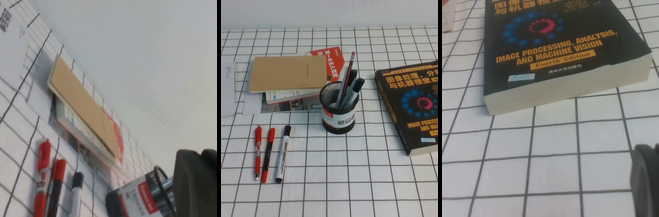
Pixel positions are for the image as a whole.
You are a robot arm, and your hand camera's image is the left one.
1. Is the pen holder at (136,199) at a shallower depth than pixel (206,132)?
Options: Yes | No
Yes
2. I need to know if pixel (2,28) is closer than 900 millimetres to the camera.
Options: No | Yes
Yes
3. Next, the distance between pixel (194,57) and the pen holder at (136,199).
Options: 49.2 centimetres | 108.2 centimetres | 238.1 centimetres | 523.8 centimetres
49.2 centimetres
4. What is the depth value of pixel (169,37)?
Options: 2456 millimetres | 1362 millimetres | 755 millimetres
755 millimetres
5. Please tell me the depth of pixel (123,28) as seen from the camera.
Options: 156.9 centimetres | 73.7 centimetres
73.7 centimetres
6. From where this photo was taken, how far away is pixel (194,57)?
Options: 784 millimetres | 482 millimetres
784 millimetres
